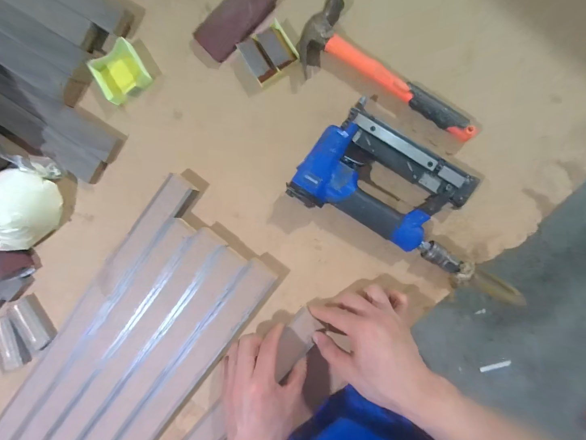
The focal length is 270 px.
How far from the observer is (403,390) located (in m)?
0.269

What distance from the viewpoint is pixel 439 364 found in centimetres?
116.1

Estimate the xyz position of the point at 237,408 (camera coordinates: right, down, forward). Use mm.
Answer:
(-61, 207, 300)

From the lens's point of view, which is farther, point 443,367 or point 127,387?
point 443,367

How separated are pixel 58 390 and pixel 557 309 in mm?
1567

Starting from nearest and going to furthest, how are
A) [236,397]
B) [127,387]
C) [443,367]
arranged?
[236,397]
[127,387]
[443,367]

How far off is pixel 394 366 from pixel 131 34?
0.551 metres

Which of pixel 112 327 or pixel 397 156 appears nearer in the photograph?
pixel 397 156

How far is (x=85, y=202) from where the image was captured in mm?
415

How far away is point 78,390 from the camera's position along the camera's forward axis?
0.391m

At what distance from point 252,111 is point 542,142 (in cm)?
36.9

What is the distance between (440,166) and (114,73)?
0.474 metres

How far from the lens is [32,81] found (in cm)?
40.1

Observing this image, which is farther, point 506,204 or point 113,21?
point 113,21

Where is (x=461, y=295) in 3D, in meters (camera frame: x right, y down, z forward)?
(0.730, 0.324, 1.182)

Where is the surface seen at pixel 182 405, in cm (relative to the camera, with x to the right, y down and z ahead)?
(-15.5, 26.0, 38.3)

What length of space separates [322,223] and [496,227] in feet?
0.712

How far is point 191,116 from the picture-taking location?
38.9cm

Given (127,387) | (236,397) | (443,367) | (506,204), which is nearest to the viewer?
(236,397)

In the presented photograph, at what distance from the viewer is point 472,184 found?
32.4 centimetres

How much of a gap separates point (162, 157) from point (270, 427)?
37.2 centimetres

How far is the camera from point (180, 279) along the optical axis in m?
0.381

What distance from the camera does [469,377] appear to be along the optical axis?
3.687ft
